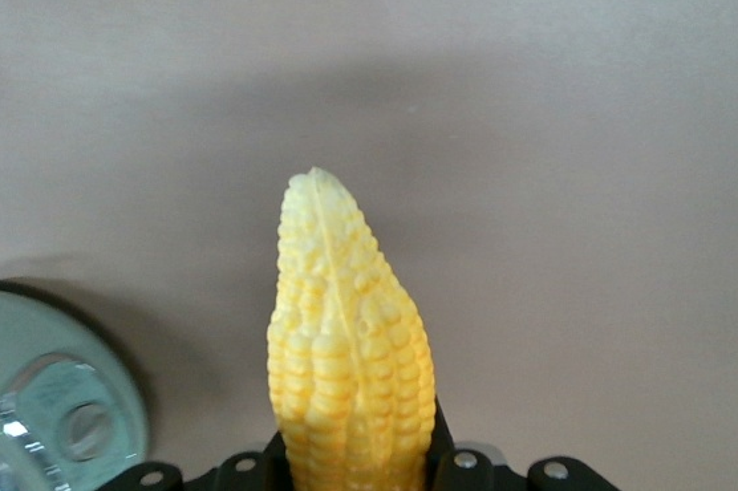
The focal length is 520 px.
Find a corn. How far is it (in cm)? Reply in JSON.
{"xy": [352, 390], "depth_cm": 11.4}
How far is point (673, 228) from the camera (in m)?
0.354
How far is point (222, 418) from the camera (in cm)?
47.6
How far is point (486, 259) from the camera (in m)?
0.381
